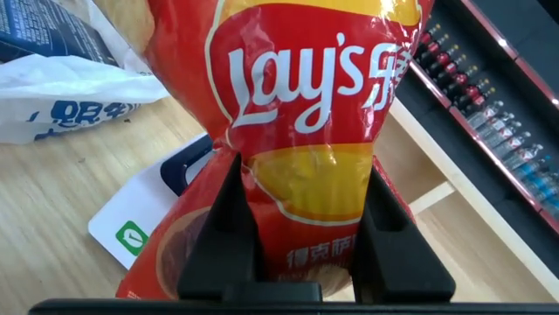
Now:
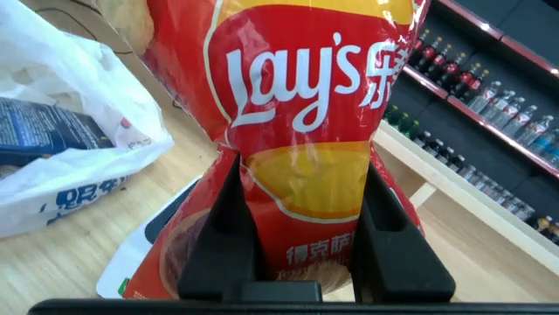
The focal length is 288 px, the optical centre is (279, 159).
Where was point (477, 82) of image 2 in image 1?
[481, 98]
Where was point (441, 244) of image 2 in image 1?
[437, 247]
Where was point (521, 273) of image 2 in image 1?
[509, 289]
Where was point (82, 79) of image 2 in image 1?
out of view
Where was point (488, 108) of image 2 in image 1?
[485, 126]
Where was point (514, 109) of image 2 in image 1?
[509, 132]
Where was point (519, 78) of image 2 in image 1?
[521, 103]
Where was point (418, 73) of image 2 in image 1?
[427, 77]
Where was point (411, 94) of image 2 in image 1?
[416, 96]
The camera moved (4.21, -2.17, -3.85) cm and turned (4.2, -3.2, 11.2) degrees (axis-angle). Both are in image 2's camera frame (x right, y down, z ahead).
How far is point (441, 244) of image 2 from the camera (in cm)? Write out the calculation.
Same point in image 1: (437, 247)
Lens distortion: small
With the camera's turn undone = (437, 247) rotated by (-4.2, 3.2, -11.2) degrees = (480, 238)
Shift in x = 480 - 441 = 39 px
Pixels from centre = 480 - 279 = 201 px
Depth = (focal length * move right - pixels from centre * move ahead) / shift = (288 * 4.21 - 201 * (-3.85)) / 39 = (1212.48 - (-773.85)) / 39 = 1986.33 / 39 = 50.9 cm
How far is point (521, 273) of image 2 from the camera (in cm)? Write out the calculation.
Same point in image 1: (509, 289)
Lens distortion: small
With the camera's turn undone = (509, 289) rotated by (-4.2, 3.2, -11.2) degrees = (570, 269)
Shift in x = 570 - 521 = 49 px
Pixels from centre = 570 - 279 = 291 px
Depth = (focal length * move right - pixels from centre * move ahead) / shift = (288 * 4.21 - 291 * (-3.85)) / 49 = (1212.48 - (-1120.35)) / 49 = 2332.83 / 49 = 47.6 cm
